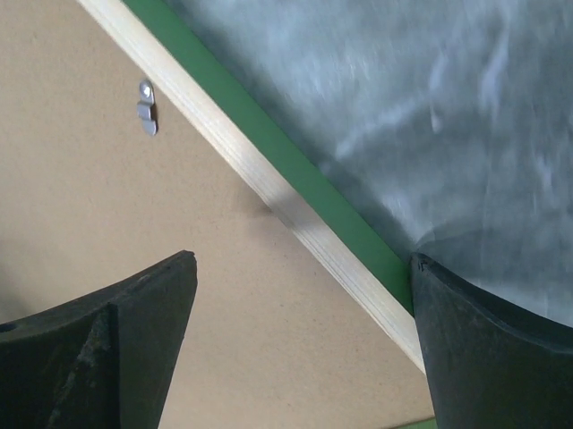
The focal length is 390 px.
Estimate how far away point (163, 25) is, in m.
0.143
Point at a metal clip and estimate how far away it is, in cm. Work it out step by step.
Position in the image: (145, 106)
Edges: (143, 80), (148, 134)
Size in the image = sqrt((148 - 143)^2 + (134 - 80)^2) = 54 px
True size ≈ 2.3 cm
Distance from the camera = focal length * true size / size in the image = 390 * 2.3 / 54 = 16.6 cm
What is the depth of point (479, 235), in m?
0.136
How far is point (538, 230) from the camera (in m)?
0.127
